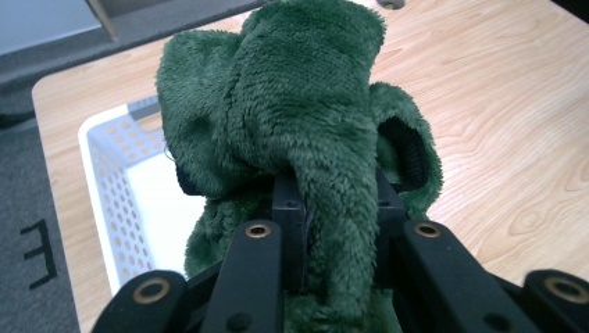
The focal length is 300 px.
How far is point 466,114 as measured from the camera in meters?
0.391

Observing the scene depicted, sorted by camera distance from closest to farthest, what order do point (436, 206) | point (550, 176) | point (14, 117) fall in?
point (436, 206) → point (550, 176) → point (14, 117)

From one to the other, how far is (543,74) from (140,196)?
561 mm

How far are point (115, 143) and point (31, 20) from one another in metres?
1.221

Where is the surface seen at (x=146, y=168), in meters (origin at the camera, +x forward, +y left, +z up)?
(0.339, 0.167, -0.002)

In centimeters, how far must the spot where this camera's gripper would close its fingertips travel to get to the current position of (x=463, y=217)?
27.5

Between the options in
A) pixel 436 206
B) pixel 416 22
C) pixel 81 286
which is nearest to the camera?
pixel 81 286

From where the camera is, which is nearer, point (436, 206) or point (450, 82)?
point (436, 206)

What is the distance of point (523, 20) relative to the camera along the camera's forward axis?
49.1 cm

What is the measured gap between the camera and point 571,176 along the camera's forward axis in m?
0.352

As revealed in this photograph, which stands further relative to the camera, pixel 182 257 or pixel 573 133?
pixel 573 133

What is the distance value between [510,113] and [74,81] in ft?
1.912

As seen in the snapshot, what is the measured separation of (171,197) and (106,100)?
17.5cm

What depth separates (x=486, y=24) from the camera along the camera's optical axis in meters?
0.483

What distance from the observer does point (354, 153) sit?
0.073m

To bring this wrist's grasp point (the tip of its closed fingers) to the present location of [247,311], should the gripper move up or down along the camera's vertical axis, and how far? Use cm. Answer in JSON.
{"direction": "down", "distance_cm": 1.7}

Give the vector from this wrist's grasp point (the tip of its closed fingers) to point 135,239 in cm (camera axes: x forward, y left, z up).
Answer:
(16.2, 15.6, -5.9)

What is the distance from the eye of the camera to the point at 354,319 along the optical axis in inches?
2.71

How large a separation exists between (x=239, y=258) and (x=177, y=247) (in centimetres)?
26.7

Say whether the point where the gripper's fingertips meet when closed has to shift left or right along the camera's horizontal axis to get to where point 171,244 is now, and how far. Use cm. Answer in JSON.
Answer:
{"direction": "left", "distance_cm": 13.3}

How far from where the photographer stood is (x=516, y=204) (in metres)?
0.332

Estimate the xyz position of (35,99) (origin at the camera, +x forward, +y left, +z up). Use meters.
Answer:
(0.385, 0.334, 0.087)

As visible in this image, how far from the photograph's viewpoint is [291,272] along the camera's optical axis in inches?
3.05

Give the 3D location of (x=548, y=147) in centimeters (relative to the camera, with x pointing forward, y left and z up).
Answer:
(37.1, -31.4, 2.4)

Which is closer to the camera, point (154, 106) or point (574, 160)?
point (154, 106)

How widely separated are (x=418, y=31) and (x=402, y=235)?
0.488 m

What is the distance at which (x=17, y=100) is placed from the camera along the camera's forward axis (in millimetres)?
1122
